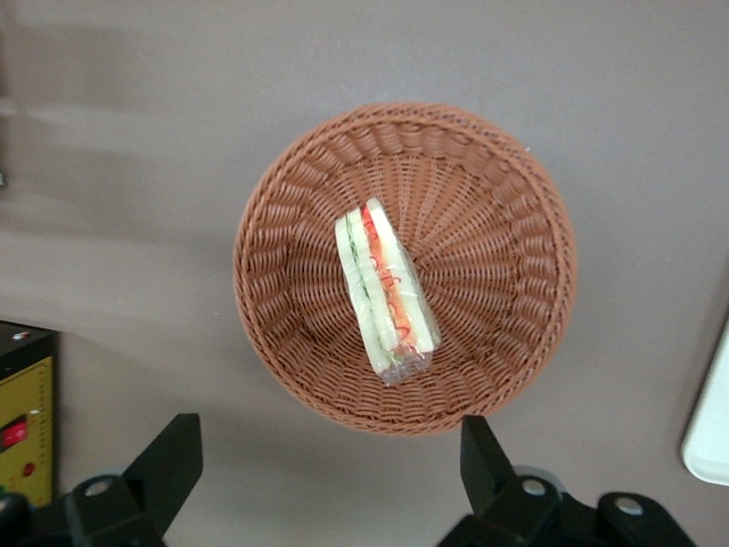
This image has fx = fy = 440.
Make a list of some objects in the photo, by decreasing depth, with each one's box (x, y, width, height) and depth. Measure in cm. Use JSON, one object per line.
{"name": "yellow black box", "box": [0, 321, 58, 186], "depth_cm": 43.5}
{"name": "brown wicker basket", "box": [234, 103, 342, 332], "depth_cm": 40.5}
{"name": "wrapped sandwich", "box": [335, 198, 106, 187], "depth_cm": 32.1}

